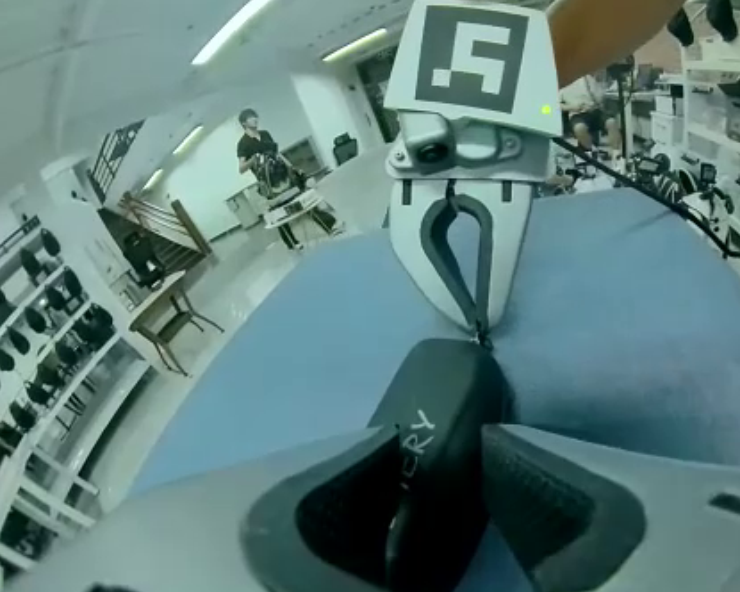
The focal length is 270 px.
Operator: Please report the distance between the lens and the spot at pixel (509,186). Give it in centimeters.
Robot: 13.9 cm, roughly.
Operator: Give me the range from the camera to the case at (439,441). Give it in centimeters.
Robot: Depth: 9.7 cm.
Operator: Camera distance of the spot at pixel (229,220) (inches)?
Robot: 232.4 in, roughly.
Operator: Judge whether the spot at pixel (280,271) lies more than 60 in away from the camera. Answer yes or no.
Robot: Yes.
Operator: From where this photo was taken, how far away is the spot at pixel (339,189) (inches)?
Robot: 28.0 in from the camera.
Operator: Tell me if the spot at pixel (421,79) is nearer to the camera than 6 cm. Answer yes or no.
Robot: No.
